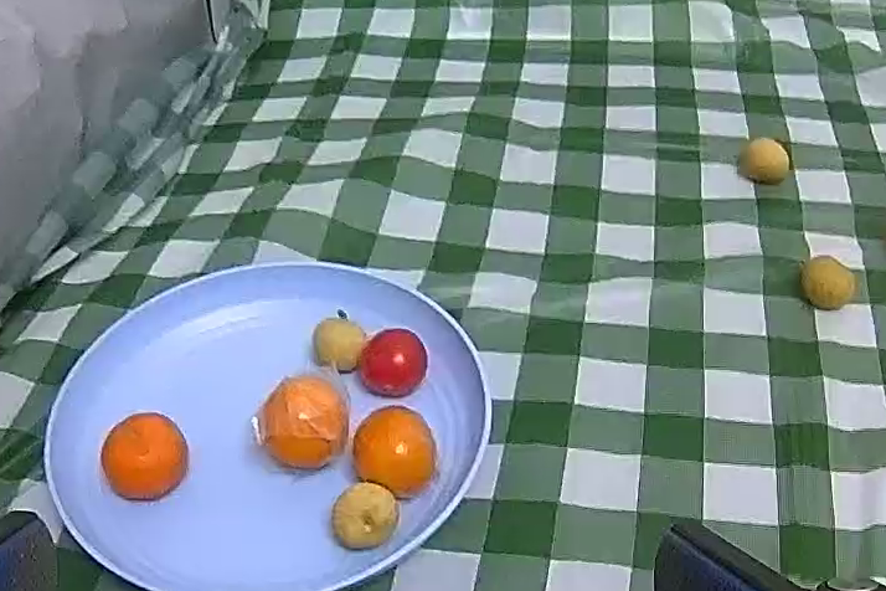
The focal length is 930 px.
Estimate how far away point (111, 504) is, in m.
0.392
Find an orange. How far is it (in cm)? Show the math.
Position in the image: (147, 458)
Edges: (125, 418), (163, 494)
Size in pixels = √((163 - 125)² + (494 - 418)²) = 85 px
Real size ≈ 3.7 cm
Depth = focal length × real size / size in pixels = 930 × 3.7 / 85 = 40.5 cm
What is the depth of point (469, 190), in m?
0.544
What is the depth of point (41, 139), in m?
0.513
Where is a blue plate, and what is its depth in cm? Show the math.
Position in the image: (242, 536)
Edges: (46, 435), (488, 435)
Size in pixels = 488 - 46 = 442 px
Real size ≈ 19.6 cm
Depth = focal length × real size / size in pixels = 930 × 19.6 / 442 = 41.2 cm
